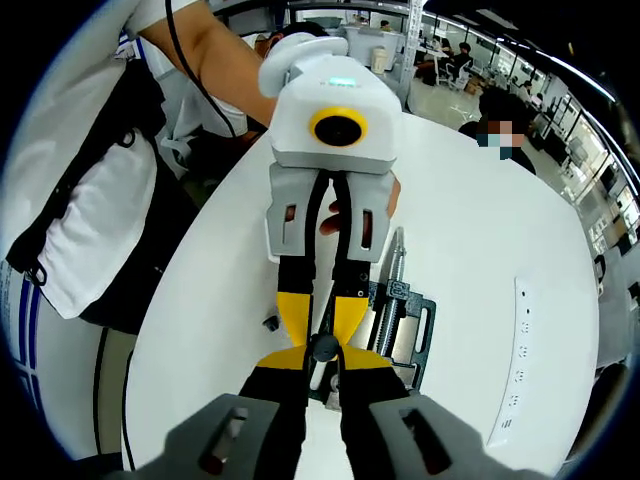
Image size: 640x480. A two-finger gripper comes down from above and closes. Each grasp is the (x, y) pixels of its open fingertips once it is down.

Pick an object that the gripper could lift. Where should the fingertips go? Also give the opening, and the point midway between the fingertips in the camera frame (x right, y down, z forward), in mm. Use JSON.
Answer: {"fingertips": [[272, 306], [272, 341]], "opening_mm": 44, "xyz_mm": [-61, 92, 236]}

